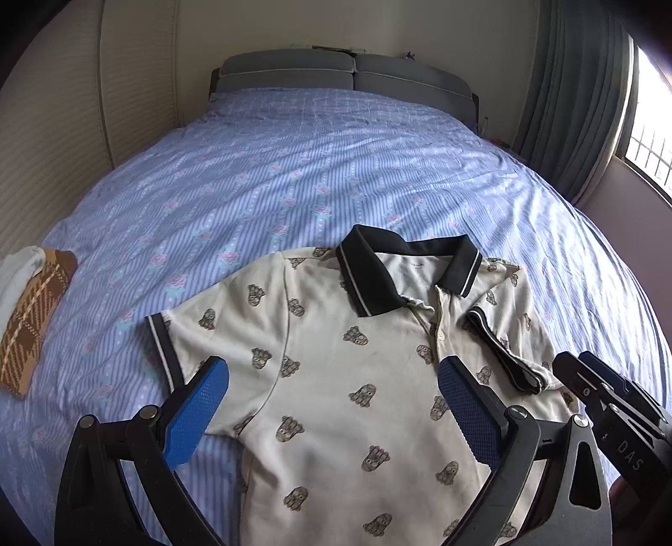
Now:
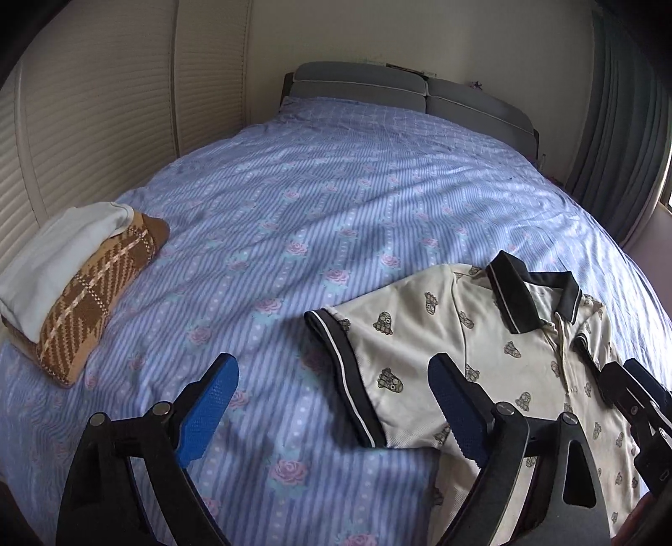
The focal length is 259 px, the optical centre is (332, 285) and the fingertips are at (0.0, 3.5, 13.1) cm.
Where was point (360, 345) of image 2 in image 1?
[176, 342]
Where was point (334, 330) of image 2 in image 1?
[160, 330]
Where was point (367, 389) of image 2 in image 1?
[186, 380]
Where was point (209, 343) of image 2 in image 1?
[93, 350]
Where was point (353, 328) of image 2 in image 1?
[172, 327]
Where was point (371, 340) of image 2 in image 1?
[185, 337]
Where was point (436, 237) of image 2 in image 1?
[288, 223]
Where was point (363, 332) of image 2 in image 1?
[180, 331]
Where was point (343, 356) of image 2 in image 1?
[165, 352]
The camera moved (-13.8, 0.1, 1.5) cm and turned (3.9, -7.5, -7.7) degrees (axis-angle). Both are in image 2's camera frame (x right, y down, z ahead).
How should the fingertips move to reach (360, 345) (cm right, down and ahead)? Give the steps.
Match in image 1: (176, 342)
Lens distortion: too large to triangulate
Depth by eye ~ 19.7 cm
Right of the camera = (x - centre x) * depth / focal length = (360 - 332) * 19.7 / 259 = 2.1 cm
Down from the camera = (y - centre y) * depth / focal length = (345 - 285) * 19.7 / 259 = 4.6 cm
From the fingertips = (right, down, depth) - fingertips = (2.1, 4.6, 19.7) - (0.0, 3.5, 13.1) = (2.1, 1.1, 6.6) cm
Would the fingertips close on that exact spot? no
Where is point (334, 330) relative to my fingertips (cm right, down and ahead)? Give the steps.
Match in image 1: (160, 330)
Lens distortion: too large to triangulate
Depth by eye ~ 19.7 cm
Right of the camera = (x - centre x) * depth / focal length = (334 - 332) * 19.7 / 259 = 0.2 cm
Down from the camera = (y - centre y) * depth / focal length = (330 - 285) * 19.7 / 259 = 3.4 cm
From the fingertips = (right, down, depth) - fingertips = (0.2, 3.4, 19.7) - (0.0, 3.5, 13.1) = (0.2, -0.1, 6.6) cm
Would the fingertips close on that exact spot? no
